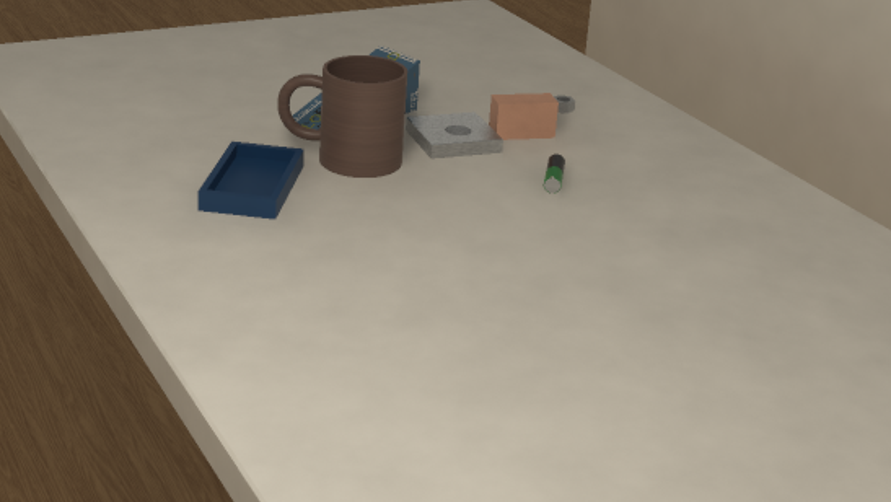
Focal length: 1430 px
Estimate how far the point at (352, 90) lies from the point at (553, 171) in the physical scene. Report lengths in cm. 17.6
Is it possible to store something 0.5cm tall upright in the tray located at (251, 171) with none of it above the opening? yep
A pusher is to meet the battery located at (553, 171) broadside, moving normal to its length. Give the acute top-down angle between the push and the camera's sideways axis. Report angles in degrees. 6
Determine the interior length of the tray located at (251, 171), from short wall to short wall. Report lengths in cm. 9.1
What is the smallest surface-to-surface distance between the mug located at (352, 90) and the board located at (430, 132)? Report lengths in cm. 2.5
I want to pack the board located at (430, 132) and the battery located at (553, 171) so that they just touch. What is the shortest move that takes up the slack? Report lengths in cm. 4.7
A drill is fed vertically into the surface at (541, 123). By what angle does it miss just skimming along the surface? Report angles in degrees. 0
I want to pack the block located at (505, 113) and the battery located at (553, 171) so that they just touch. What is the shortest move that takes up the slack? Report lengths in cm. 6.4
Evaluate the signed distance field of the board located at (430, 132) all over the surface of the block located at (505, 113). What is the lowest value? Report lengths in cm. 0.5
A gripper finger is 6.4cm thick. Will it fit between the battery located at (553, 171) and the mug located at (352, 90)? yep
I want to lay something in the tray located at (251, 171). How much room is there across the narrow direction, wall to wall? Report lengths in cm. 4.9
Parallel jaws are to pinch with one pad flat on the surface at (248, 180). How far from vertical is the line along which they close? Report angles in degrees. 0
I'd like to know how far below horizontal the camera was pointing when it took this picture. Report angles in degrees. 27
